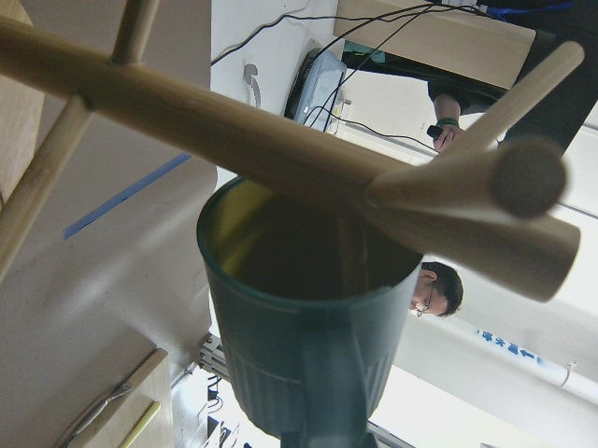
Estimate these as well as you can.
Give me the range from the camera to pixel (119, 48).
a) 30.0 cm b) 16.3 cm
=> b
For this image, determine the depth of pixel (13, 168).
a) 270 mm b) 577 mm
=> a
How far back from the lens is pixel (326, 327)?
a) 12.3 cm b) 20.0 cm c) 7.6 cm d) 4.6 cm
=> a
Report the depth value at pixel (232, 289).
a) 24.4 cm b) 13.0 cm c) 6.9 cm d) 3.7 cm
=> b
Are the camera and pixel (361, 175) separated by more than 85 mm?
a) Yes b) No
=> a
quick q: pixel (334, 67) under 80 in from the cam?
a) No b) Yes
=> b
